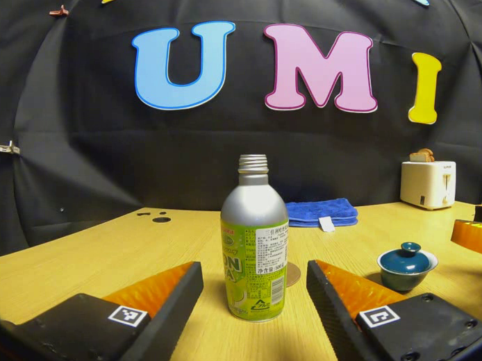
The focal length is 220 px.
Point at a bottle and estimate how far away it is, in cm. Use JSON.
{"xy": [254, 219], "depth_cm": 17.5}
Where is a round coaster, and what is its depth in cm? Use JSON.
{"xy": [294, 273], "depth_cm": 29.1}
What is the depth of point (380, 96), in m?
0.618
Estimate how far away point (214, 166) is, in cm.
62.7
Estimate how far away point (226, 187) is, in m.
0.642
